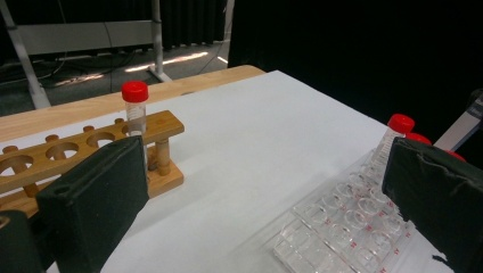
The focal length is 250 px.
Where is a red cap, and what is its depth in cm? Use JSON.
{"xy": [134, 88], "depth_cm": 20.6}
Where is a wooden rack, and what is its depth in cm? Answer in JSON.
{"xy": [38, 162], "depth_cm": 18.9}
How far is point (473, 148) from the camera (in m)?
0.74
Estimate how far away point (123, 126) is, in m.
0.24
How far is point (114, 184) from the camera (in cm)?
7.0
